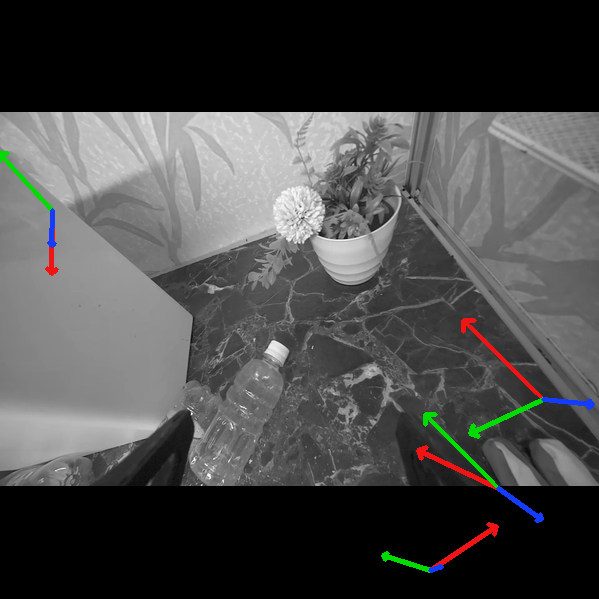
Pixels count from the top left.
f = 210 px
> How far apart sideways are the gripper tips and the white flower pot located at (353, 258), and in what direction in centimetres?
Around 8.6 centimetres to the right.
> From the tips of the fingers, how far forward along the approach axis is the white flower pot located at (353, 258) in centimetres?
Approx. 21.5 centimetres.
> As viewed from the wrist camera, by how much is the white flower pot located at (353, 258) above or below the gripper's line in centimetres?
That's 0.8 centimetres up, gripper frame.
